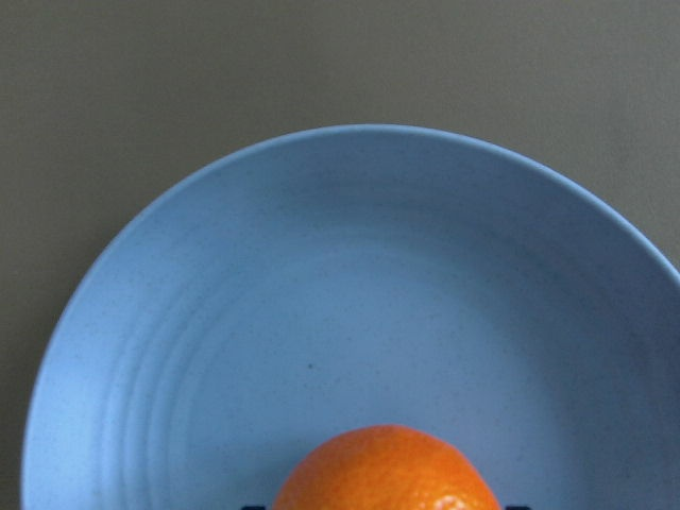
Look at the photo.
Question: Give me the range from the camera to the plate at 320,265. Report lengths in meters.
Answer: 0.178 m.

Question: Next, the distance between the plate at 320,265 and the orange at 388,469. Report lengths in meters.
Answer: 0.076 m.

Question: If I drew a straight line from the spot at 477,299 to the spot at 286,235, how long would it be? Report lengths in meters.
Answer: 0.070 m.

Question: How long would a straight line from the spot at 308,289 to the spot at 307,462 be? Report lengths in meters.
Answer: 0.062 m.

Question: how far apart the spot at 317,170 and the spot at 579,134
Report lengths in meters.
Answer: 0.094 m.

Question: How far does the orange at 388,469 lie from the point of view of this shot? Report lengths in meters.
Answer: 0.123 m.

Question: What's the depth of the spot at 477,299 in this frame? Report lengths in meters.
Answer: 0.170 m.

